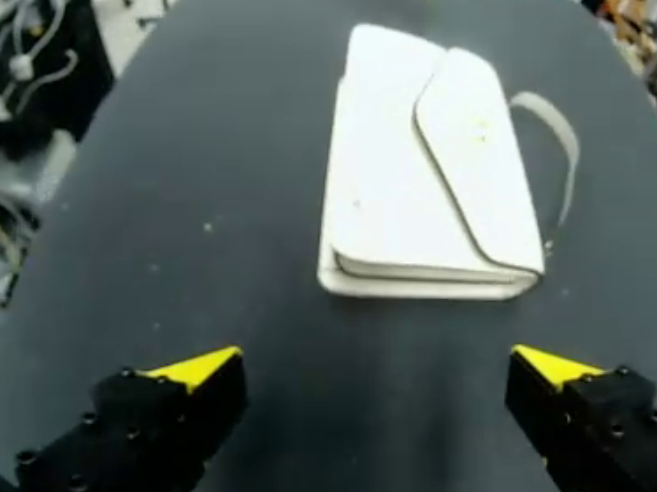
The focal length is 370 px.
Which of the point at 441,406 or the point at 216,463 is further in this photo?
the point at 441,406

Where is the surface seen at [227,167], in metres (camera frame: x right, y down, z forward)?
(-0.076, -0.057, 0.267)

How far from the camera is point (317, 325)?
222 millimetres

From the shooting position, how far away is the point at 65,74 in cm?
85.6

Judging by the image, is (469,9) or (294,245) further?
(469,9)

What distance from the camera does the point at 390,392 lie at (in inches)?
8.13

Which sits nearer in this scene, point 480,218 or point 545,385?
point 545,385

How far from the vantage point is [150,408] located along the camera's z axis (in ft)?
0.235

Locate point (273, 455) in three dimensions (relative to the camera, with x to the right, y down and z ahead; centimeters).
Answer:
(-3.4, 11.9, 18.7)

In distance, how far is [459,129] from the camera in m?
0.223

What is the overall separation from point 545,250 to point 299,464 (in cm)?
23.1

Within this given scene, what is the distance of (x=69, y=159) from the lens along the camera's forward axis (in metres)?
0.832

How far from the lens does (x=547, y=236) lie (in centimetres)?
25.9

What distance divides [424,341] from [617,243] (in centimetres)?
21.2

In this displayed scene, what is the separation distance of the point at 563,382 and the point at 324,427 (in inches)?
5.98

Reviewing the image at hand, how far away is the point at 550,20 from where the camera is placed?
1.449ft

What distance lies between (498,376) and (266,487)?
0.516 feet

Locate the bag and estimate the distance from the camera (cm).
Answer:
[418,174], 20.4 cm
